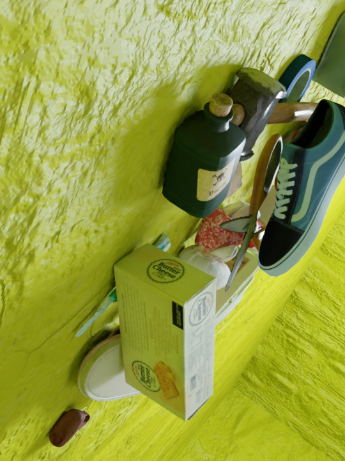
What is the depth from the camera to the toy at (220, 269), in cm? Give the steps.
Edges: (200, 221), (243, 295)
Physical size parallel to the image plane: about 12.1 cm
Size in the image = sqrt((243 - 200)^2 + (295 - 221)^2) = 86 px
Focal length: about 590 px
Distance = focal length * physical size / size in the image = 590 * 12.1 / 86 = 83.0 cm
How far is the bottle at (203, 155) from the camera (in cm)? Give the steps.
Edges: (225, 93), (184, 211)
Physical size parallel to the image plane: about 12.6 cm
Size in the image = sqrt((225 - 184)^2 + (211 - 93)^2) = 125 px
Distance = focal length * physical size / size in the image = 590 * 12.6 / 125 = 59.5 cm
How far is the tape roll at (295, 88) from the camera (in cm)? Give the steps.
Edges: (304, 54), (286, 122)
Physical size parallel to the image plane: about 9.8 cm
Size in the image = sqrt((304 - 286)^2 + (122 - 54)^2) = 70 px
Distance = focal length * physical size / size in the image = 590 * 9.8 / 70 = 82.6 cm
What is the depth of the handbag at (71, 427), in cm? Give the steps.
Edges: (83, 410), (51, 443)
Physical size parallel to the image plane: about 6.8 cm
Size in the image = sqrt((83 - 51)^2 + (443 - 410)^2) = 46 px
Distance = focal length * physical size / size in the image = 590 * 6.8 / 46 = 87.2 cm
